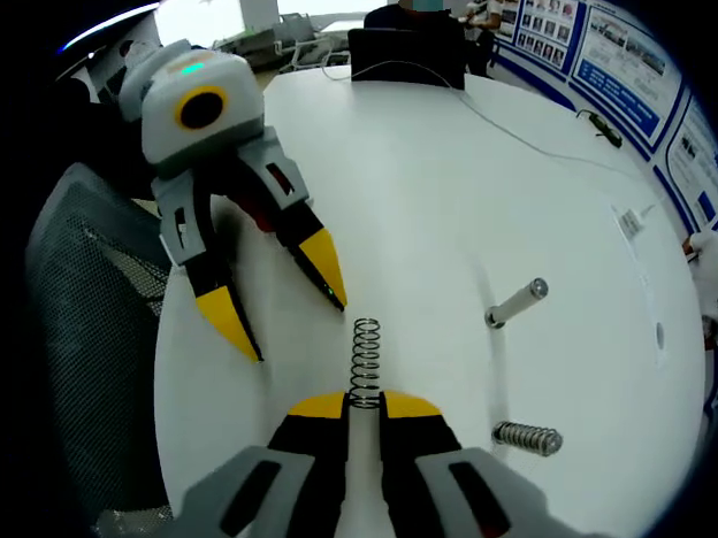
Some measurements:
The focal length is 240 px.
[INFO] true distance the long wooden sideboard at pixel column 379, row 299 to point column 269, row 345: Not in view.
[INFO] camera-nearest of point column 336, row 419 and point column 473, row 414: Point column 336, row 419.
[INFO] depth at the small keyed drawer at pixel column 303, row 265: Small keyed drawer not visible.
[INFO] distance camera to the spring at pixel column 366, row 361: 14.6 centimetres.
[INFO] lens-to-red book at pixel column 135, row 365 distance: No red book visible.
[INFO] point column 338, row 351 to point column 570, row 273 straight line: 22.2 centimetres.
